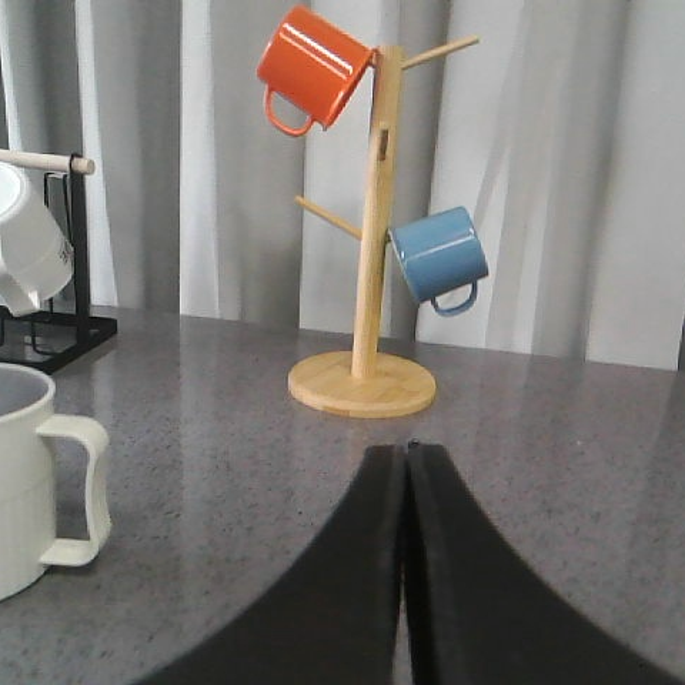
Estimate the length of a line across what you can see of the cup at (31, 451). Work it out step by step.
Actual size ≈ 10.7 cm
Opposite edges: (31, 368), (31, 582)
Size in pixels = 582 - 368 = 214 px
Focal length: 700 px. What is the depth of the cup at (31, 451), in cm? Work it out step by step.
Depth = focal length * actual size / size in pixels = 700 * 10.7 / 214 = 35.0 cm
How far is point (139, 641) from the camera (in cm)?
32.5
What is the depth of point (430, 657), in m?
0.070
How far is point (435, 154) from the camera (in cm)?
72.2
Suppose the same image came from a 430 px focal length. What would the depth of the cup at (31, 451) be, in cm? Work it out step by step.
Depth = focal length * actual size / size in pixels = 430 * 10.7 / 214 = 21.5 cm
